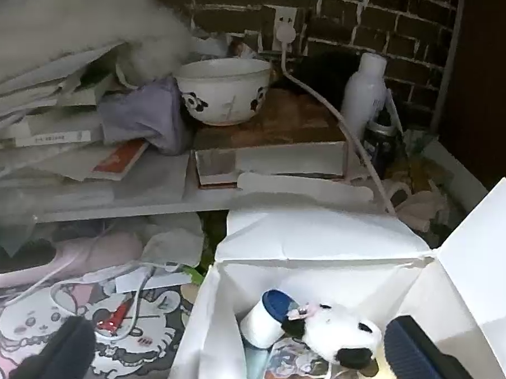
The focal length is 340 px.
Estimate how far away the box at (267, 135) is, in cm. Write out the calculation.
Actual size ≈ 15.9 cm
Endpoints: (194, 140), (340, 131)
Apparent size = √((340 − 194)² + (140 − 131)²) = 146 px
Depth = focal length × actual size / apparent size = 340 × 15.9 / 146 = 37.0 cm
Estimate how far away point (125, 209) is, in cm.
34.9
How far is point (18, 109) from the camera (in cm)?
33.5
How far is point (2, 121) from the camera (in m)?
0.338
